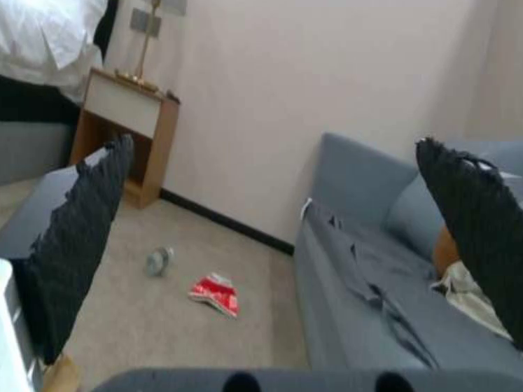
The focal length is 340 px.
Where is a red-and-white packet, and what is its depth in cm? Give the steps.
Position in the image: (215, 291)
Opposite edges: (196, 283), (237, 301)
Span in the image = sqrt((237 - 196)^2 + (301 - 283)^2) = 45 px
Actual span: about 14.7 cm
Depth = focal length * actual span / span in the image = 340 * 14.7 / 45 = 111.1 cm
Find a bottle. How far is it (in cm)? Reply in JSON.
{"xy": [159, 257], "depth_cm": 118.4}
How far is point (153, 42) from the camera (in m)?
2.06
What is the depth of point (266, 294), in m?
1.40
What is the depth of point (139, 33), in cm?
206.0
